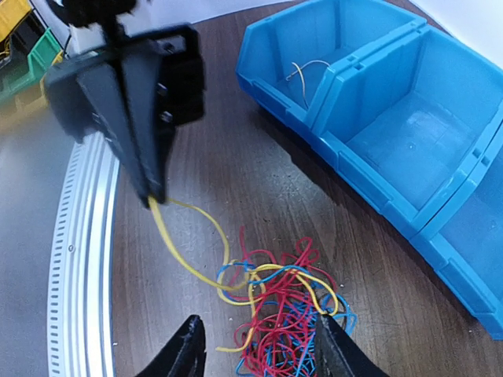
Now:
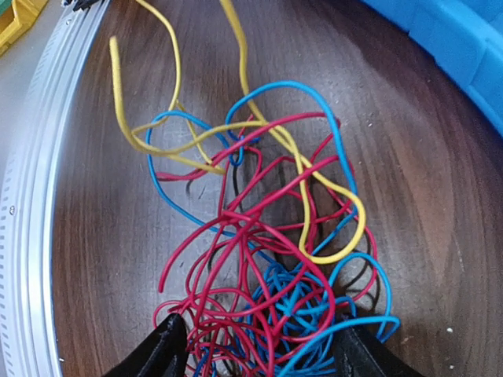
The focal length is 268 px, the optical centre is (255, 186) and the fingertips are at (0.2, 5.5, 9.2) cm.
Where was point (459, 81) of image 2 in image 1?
[334, 169]
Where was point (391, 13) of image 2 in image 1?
[301, 137]
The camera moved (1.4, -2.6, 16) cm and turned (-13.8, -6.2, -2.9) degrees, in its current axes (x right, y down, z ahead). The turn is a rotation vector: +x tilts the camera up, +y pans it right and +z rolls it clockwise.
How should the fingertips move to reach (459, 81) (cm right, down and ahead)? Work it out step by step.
Match in image 1: (334, 169)
Lens distortion: too large to triangulate
Depth ≈ 10.2 cm
Right of the camera ≈ 10.5 cm
Down from the camera ≈ -5.4 cm
From the fingertips = (right, down, depth) - fingertips = (10.5, -5.4, 10.2) - (0.2, 5.5, 9.2) = (10.3, -10.9, 1.0) cm
If I closed now, would that point be between the fingertips? no
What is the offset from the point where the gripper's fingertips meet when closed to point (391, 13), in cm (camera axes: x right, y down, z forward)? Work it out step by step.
Match in image 1: (301, 137)
Lens distortion: too large to triangulate
Depth ≈ 11.5 cm
Right of the camera ≈ 7.7 cm
Down from the camera ≈ -9.8 cm
From the fingertips = (right, down, depth) - fingertips = (7.7, -9.8, 11.5) - (0.2, 5.5, 9.2) = (7.5, -15.3, 2.3) cm
If I closed now, would that point be between the fingertips? no
